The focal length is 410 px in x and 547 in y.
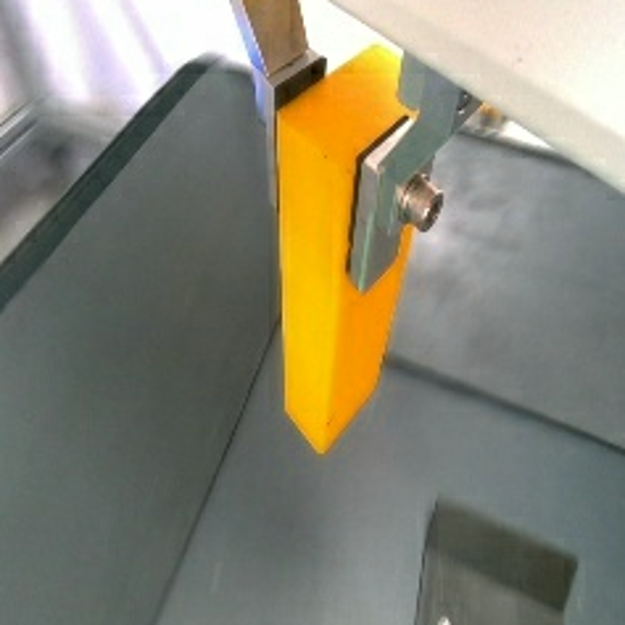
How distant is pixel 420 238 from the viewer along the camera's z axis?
1.535ft

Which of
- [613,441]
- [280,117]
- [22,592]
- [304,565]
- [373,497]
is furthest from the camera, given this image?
[613,441]

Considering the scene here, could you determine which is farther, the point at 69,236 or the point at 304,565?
the point at 304,565

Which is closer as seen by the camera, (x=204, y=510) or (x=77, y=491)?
(x=77, y=491)

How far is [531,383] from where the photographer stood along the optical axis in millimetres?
452

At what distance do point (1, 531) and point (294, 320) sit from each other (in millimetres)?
244

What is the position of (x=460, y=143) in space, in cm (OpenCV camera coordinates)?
(17.5, -15.1, 49.2)

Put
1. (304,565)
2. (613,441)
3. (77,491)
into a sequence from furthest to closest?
(613,441)
(304,565)
(77,491)

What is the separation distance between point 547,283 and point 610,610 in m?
0.234

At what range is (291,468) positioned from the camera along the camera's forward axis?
42.0cm

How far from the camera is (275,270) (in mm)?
516

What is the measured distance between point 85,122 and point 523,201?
767 millimetres

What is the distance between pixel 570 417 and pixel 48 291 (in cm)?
51.1

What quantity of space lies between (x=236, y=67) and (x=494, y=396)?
0.426 meters

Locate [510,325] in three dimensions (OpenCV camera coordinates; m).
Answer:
(0.215, 0.011, 0.451)

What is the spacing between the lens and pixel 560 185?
1.522 ft

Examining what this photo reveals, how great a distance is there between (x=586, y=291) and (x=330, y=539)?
32.8 cm

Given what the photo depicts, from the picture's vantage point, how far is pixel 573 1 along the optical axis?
60 millimetres

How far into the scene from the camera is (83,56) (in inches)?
27.86

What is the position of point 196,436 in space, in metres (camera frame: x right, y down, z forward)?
(-0.112, 0.090, 0.396)

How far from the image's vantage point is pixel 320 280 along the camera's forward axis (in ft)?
0.504

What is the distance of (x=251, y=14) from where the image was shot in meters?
0.117

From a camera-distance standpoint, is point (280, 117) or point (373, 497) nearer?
point (280, 117)
